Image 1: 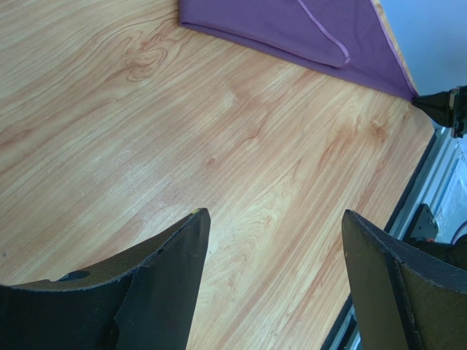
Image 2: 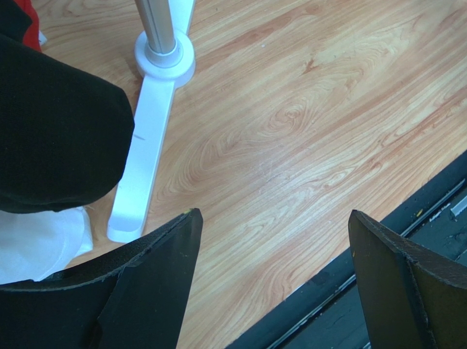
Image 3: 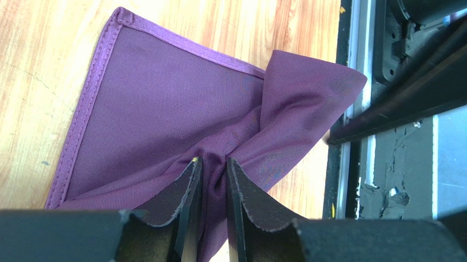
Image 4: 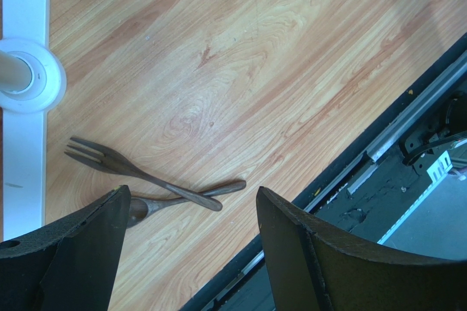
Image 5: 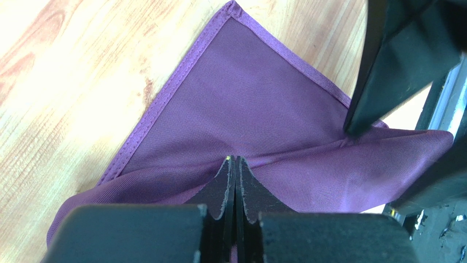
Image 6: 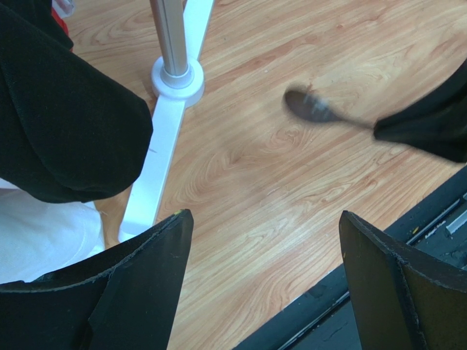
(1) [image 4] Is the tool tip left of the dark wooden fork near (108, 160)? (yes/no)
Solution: No.
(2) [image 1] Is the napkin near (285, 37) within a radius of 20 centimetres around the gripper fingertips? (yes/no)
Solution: No.
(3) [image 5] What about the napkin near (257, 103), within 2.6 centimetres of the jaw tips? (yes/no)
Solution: No.
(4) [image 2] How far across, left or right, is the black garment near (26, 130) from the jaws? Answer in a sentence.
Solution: The left/right gap between the gripper fingers and the black garment near (26, 130) measures 8.6 centimetres left.
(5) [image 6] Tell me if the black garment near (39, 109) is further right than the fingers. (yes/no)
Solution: No.
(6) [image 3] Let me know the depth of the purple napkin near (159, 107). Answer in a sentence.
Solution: Looking through the camera, the purple napkin near (159, 107) is about 15.6 centimetres away.
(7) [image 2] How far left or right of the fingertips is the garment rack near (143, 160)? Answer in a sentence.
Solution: The left/right displacement of the garment rack near (143, 160) relative to the tool tip is 12.8 centimetres left.
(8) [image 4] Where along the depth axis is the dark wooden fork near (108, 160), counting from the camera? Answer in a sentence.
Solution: The dark wooden fork near (108, 160) appears at a camera distance of 26.6 centimetres.
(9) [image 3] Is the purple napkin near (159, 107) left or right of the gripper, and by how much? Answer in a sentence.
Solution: The lateral offset of the purple napkin near (159, 107) from the gripper fingertips is 3.3 centimetres left.
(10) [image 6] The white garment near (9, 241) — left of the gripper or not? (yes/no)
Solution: Yes.
